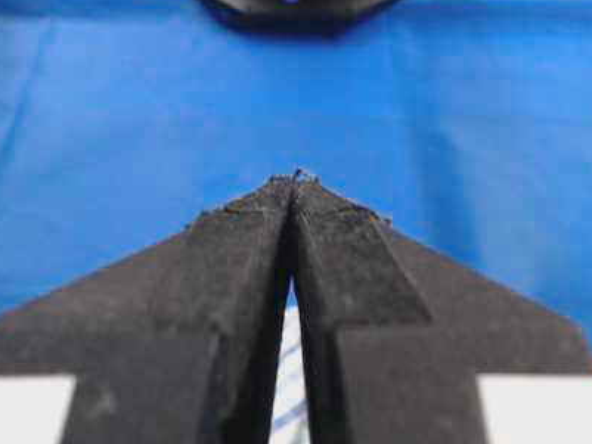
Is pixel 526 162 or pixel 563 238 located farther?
pixel 526 162

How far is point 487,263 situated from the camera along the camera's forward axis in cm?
56.3

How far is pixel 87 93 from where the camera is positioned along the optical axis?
714 mm

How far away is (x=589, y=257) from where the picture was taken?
0.118m

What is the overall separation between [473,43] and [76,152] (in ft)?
1.184

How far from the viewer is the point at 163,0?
0.839 metres

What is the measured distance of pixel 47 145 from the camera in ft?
2.144

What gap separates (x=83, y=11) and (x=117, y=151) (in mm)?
237

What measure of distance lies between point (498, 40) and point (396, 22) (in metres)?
0.091

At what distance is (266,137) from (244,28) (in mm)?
182

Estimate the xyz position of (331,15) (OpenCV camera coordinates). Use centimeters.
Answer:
(3.1, -18.0, 81.2)

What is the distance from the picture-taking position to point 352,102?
718 millimetres

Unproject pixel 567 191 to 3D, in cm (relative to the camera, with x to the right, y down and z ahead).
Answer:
(18.2, -2.1, 63.1)

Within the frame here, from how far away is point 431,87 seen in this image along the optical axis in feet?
2.435

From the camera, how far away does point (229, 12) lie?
821mm

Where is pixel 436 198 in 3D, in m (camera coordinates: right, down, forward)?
(0.092, -0.016, 0.619)

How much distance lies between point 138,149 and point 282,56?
180mm

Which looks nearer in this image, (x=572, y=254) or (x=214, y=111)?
(x=572, y=254)

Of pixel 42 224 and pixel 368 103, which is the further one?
pixel 368 103

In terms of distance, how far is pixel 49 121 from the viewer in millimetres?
679

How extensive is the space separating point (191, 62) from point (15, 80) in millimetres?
140
